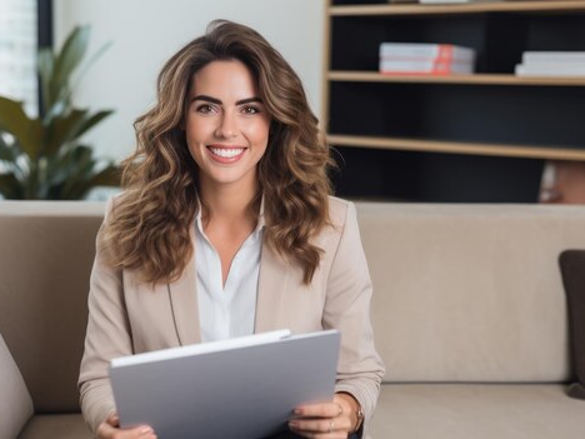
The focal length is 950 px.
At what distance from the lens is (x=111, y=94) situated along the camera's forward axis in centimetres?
465

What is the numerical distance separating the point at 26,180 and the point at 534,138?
203cm

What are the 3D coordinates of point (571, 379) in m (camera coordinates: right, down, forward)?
(0.64, 0.37, 2.17)

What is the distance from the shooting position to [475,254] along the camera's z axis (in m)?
2.14

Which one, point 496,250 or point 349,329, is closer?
point 349,329

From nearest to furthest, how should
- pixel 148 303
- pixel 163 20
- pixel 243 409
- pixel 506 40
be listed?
pixel 243 409 < pixel 148 303 < pixel 506 40 < pixel 163 20

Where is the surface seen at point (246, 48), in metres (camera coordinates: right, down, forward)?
(-0.08, -0.29, 1.58)

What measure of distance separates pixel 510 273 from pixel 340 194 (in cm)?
203

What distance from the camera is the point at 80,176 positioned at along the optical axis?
12.5 feet

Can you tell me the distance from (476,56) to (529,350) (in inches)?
75.1

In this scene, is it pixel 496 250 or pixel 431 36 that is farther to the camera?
pixel 431 36

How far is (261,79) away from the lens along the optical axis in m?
1.57

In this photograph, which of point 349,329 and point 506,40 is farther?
point 506,40

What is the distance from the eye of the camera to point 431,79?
3551 millimetres

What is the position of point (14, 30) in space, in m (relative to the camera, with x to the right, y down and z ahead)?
(-1.30, -0.88, 4.39)

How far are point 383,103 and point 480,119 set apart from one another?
451 mm

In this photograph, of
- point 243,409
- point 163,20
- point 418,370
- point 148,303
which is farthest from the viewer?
point 163,20

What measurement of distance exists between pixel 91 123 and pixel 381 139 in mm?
1150

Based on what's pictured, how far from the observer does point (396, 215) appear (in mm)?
2120

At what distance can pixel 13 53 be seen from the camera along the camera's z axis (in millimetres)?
4400

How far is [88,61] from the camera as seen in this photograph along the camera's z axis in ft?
14.9

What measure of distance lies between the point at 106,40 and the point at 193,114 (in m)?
3.19

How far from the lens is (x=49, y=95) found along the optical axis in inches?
151
